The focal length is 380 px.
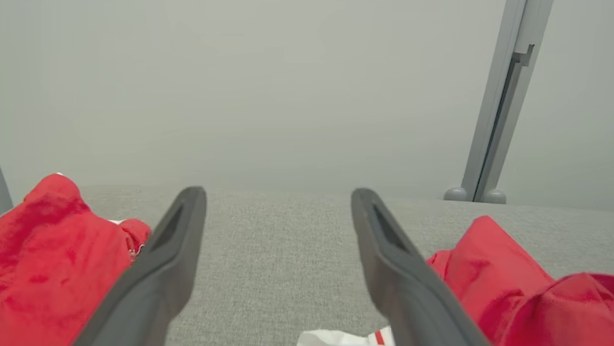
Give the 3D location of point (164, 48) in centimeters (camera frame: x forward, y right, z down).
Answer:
(65.1, -24.8, -21.7)

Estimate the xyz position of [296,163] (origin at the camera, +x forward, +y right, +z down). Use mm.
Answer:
(730, -20, -17)

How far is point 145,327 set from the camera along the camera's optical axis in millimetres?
67

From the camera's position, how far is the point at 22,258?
0.285 meters

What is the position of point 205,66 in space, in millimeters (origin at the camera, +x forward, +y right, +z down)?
(662, -178, -186)

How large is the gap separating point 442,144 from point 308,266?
18.57 inches

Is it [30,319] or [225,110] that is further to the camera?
[225,110]

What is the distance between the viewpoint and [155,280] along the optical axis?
2.94 inches

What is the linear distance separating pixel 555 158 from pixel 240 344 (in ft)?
2.224

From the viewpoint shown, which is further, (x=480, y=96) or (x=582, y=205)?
(x=582, y=205)

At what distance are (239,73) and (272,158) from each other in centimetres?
16.8

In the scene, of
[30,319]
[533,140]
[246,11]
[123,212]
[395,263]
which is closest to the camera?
[395,263]

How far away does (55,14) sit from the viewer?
637 millimetres

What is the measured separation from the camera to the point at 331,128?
2.277ft

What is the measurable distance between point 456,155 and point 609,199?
304mm

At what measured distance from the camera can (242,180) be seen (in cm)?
75.0

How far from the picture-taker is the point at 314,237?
351 millimetres

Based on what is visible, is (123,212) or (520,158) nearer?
(123,212)

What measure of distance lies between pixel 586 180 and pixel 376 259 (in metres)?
0.792

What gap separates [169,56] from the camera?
65.8 centimetres

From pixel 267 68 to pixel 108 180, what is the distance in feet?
1.355

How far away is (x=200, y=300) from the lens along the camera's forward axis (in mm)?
270

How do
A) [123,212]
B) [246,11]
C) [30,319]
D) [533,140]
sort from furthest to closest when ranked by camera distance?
1. [533,140]
2. [246,11]
3. [123,212]
4. [30,319]
